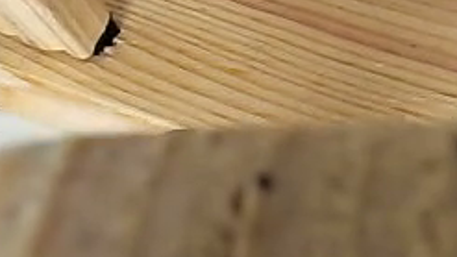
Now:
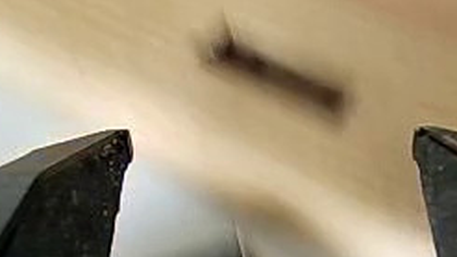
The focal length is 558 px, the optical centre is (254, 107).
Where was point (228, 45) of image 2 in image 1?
moved
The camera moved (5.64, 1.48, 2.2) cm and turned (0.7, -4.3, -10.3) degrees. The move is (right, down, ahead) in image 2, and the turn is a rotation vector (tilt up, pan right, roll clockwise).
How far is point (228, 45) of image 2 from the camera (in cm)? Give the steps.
Match in image 1: it moved, so can't triangulate
Depth by eye ≈ 14.5 cm
